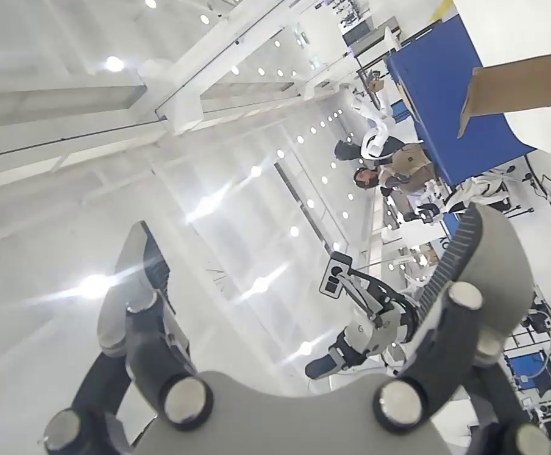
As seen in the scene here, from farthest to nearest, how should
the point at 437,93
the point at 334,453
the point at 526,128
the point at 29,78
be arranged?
the point at 29,78
the point at 437,93
the point at 526,128
the point at 334,453

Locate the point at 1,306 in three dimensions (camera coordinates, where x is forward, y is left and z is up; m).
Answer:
(3.300, 3.074, -0.897)

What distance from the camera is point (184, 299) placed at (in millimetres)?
4290

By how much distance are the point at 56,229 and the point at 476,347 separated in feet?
15.524

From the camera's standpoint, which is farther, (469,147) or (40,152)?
(40,152)

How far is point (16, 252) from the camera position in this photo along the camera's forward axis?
3515 mm

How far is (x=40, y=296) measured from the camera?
139.73 inches

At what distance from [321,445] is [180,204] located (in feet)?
16.039

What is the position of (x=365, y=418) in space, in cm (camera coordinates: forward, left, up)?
(5.8, -1.8, -3.7)

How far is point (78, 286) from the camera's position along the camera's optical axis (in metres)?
3.819

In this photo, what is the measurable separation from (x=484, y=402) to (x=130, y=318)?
0.094 meters

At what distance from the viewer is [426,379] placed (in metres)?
0.066

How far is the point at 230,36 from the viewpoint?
435.0 cm

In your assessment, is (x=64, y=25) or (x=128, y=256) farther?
(x=64, y=25)

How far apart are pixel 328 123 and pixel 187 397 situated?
25.371 ft

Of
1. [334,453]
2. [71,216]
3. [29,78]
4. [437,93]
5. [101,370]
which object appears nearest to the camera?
[334,453]

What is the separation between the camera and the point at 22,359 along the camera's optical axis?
326.5 centimetres

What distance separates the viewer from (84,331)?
3713mm

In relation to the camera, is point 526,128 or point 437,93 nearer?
point 526,128

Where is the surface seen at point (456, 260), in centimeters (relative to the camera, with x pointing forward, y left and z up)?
(8.5, -5.4, -0.9)

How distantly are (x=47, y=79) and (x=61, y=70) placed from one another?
0.224m

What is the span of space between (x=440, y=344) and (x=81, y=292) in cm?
457.0

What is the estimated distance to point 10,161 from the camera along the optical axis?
341.9cm
